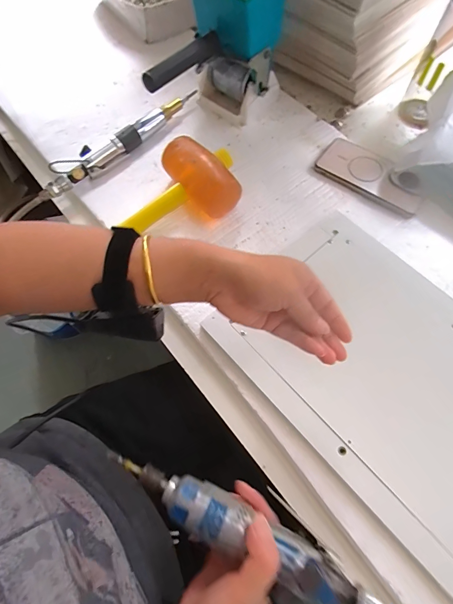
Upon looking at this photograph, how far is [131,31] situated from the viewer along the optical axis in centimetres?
69.4

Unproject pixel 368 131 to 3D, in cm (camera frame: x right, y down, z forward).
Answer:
(25.2, -30.2, 61.7)

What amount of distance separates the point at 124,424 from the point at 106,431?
23 mm

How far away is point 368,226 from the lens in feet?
1.65

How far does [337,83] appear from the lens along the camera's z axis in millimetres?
584

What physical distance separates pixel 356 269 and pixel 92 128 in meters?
0.50

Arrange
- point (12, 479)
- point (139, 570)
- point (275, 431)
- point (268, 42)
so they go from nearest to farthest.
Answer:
point (12, 479)
point (139, 570)
point (275, 431)
point (268, 42)

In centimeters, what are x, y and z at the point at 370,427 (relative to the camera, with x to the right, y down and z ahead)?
(17.7, 15.4, 42.7)

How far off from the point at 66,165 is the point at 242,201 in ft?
0.89

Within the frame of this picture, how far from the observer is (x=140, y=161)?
55.8 centimetres

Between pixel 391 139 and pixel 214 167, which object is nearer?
pixel 214 167

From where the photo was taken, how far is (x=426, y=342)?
0.45 m

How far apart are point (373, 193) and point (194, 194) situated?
26.7cm

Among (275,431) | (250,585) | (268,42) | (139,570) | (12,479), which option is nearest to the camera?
(12,479)

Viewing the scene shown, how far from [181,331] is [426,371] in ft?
1.04

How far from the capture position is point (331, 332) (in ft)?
1.07

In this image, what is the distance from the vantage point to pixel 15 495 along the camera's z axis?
21.9 centimetres

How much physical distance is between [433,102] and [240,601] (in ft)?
2.29

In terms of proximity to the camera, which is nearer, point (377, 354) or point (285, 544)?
point (285, 544)

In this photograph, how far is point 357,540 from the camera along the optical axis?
0.35 meters

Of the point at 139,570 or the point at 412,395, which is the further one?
the point at 412,395

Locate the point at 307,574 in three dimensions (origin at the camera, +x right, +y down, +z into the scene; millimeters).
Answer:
(61, 206, 263)

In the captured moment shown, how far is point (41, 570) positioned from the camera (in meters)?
0.20
